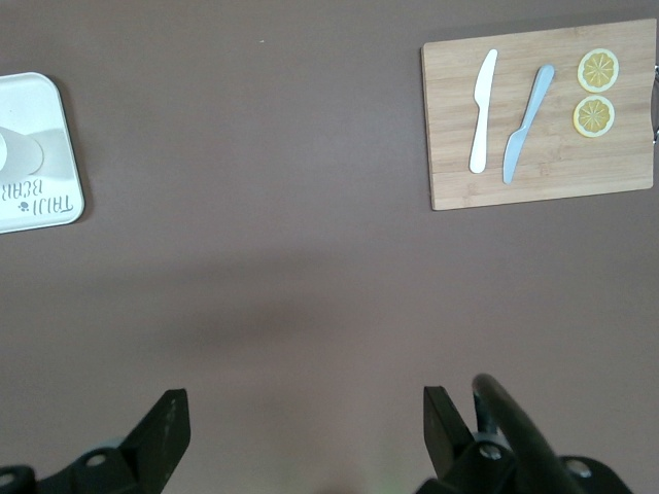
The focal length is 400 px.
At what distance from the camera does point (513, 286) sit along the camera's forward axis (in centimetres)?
62.5

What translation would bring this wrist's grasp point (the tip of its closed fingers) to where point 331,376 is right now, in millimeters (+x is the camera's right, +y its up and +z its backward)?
(9, -148, -483)

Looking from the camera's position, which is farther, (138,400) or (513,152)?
(138,400)

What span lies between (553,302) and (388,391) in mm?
300

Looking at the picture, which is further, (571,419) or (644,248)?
(571,419)

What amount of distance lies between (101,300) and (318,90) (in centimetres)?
47.1

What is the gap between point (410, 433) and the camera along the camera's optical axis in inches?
26.03

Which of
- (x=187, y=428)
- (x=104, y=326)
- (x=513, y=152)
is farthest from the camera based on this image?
(x=104, y=326)

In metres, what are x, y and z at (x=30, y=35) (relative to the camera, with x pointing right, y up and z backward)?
(-0.437, 0.309, -0.573)

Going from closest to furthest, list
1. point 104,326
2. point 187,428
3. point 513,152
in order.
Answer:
1. point 187,428
2. point 513,152
3. point 104,326

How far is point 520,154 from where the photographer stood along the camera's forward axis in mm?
584

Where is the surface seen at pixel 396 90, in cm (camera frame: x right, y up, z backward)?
(9.5, 23.3, -58.4)

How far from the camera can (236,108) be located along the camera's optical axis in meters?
0.588

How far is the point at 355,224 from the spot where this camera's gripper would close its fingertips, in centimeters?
46.1

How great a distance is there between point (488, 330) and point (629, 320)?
228 millimetres

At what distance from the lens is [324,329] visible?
63.6 centimetres

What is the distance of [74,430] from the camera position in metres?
0.660

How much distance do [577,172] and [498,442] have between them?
59.9 centimetres

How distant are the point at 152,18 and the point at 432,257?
54.4 centimetres

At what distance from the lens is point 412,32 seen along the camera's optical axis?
0.572 metres

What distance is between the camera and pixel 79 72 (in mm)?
581

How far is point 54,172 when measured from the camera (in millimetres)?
598

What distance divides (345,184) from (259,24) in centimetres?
26.1

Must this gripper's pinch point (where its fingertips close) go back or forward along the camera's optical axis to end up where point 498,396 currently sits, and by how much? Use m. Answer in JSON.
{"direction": "back", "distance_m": 0.060}

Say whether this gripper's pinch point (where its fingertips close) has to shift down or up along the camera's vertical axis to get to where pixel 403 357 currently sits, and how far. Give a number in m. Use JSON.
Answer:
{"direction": "down", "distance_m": 0.116}

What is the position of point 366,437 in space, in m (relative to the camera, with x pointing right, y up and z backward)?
(0.057, -0.316, -0.663)

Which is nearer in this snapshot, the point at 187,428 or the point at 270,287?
the point at 187,428
